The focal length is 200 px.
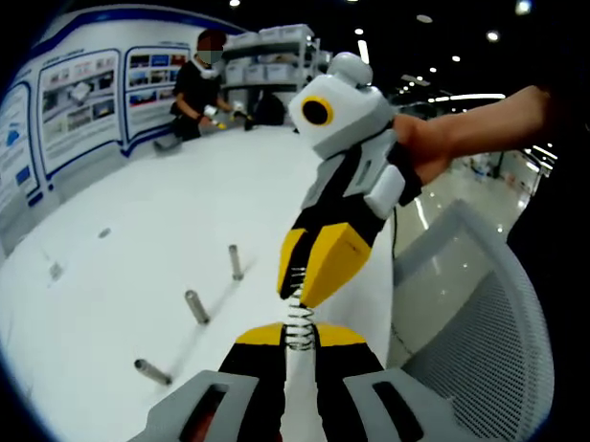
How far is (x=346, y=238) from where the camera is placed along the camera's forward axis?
102 millimetres

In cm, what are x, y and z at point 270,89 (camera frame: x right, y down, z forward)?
(-32.4, -177.5, 231.1)

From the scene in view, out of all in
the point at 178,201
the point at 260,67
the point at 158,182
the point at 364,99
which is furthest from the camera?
the point at 260,67

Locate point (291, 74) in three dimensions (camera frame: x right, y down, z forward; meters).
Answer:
(-0.039, -1.846, 2.067)

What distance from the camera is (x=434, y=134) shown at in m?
0.151

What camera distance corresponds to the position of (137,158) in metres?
1.697

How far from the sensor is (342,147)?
162 millimetres

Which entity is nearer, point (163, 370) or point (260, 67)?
point (163, 370)

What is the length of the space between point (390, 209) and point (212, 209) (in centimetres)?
40.3

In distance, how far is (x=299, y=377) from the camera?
167mm

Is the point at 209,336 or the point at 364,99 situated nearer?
the point at 364,99

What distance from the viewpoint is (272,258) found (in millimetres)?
318

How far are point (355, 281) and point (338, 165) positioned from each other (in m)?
0.194

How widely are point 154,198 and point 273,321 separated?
1.572 ft

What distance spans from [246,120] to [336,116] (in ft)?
5.199

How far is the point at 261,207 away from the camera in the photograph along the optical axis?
1.478 feet

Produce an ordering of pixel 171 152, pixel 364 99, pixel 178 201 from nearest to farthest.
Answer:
pixel 364 99, pixel 178 201, pixel 171 152

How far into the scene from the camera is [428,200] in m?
2.566

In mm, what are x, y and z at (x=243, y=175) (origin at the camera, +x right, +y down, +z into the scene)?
(-160, -143, 613)

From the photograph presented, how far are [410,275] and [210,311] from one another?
0.309 metres

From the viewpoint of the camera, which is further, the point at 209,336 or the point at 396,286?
the point at 396,286

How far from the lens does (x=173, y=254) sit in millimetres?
302

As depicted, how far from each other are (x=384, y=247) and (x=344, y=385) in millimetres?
344
